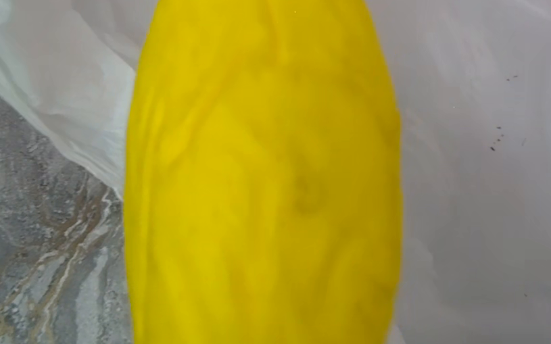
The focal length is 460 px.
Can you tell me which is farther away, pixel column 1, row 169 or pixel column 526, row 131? pixel column 526, row 131
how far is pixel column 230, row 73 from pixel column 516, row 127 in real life about 25.6cm
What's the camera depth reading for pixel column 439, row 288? about 24.1cm
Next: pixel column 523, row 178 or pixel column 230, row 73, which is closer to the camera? pixel column 230, row 73
